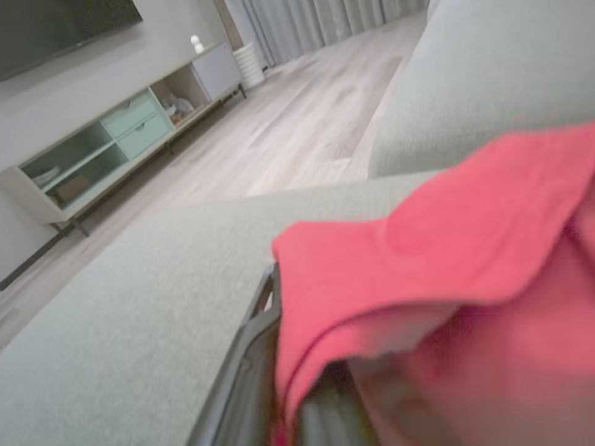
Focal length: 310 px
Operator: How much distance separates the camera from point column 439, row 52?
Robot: 59.4 cm
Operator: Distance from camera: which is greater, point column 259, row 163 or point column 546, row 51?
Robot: point column 259, row 163
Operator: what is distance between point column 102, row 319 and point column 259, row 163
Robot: 128.9 cm
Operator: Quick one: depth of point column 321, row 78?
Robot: 230.3 cm
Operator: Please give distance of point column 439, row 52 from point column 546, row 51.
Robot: 20.6 cm
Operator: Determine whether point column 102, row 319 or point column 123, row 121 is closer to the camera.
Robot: point column 102, row 319
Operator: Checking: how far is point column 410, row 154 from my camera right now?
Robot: 44.6 cm
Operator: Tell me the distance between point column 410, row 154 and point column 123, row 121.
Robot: 197.0 cm
